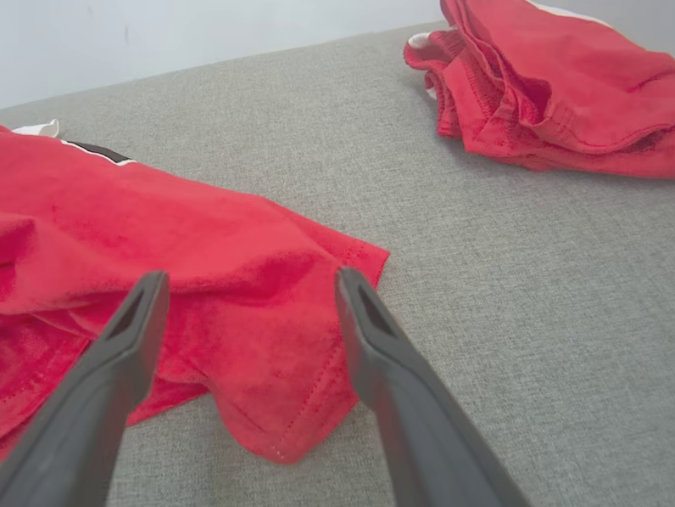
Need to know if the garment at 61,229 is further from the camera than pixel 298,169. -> no
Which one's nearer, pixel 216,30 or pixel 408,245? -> pixel 408,245
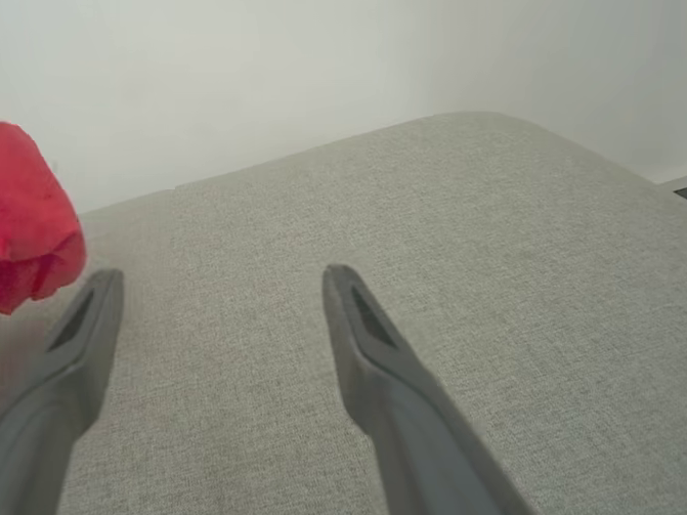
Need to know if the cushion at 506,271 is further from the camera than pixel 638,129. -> no
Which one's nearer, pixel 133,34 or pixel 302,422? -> pixel 302,422
